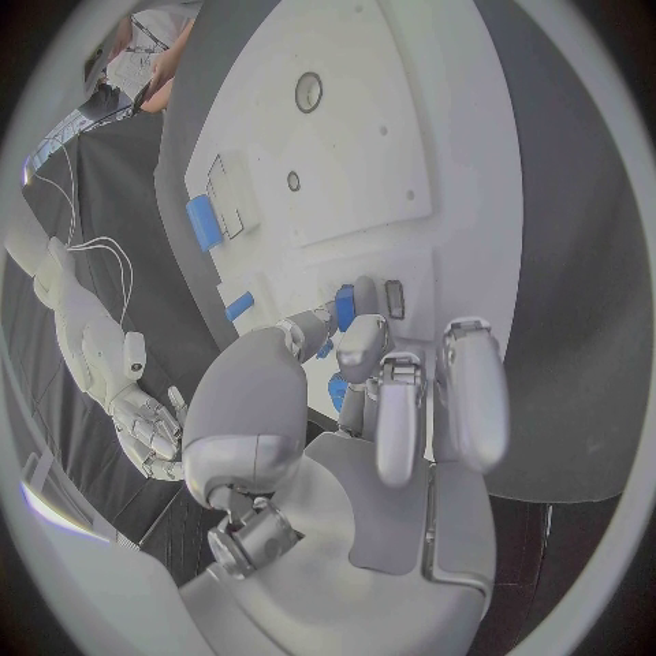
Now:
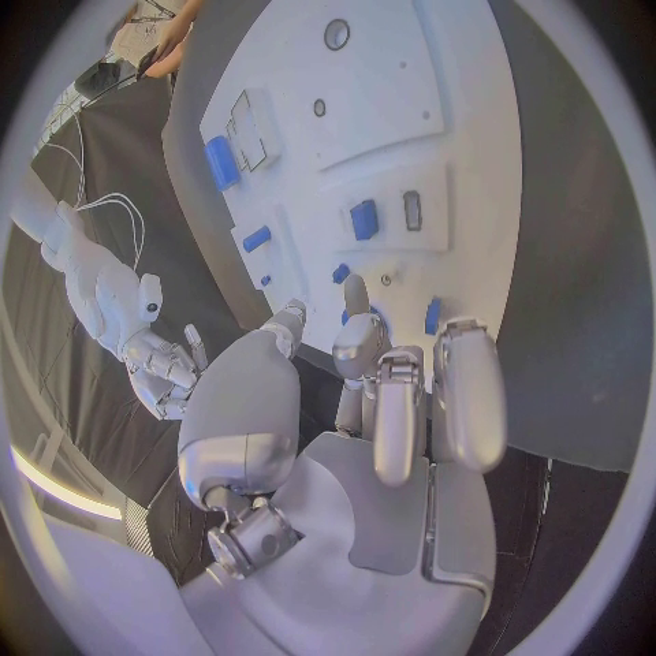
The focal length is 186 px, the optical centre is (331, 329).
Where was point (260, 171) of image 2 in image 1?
[241, 237]
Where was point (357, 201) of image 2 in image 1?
[337, 284]
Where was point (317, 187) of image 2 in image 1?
[297, 263]
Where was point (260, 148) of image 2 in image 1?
[237, 219]
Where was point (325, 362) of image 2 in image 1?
[318, 418]
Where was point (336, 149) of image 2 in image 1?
[313, 228]
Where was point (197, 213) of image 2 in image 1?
[186, 261]
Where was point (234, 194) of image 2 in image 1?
[218, 253]
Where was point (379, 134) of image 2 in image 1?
[358, 216]
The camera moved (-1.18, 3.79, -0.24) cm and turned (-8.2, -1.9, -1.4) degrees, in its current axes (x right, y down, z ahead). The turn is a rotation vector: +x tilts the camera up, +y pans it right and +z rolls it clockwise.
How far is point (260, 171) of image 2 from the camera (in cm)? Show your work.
In image 1: (241, 237)
Lens distortion: too large to triangulate
Estimated depth ≈ 19.4 cm
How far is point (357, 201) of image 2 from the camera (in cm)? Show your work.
In image 1: (337, 284)
Lens distortion: too large to triangulate
Estimated depth ≈ 14.5 cm
